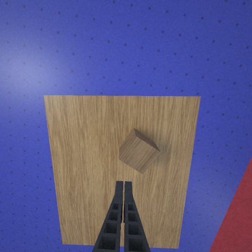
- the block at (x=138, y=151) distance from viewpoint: 256 mm.
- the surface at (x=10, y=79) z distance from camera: 273 mm.
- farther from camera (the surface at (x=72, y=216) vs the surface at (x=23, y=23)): The surface at (x=72, y=216).
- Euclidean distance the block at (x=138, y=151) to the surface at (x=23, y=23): 321 mm.
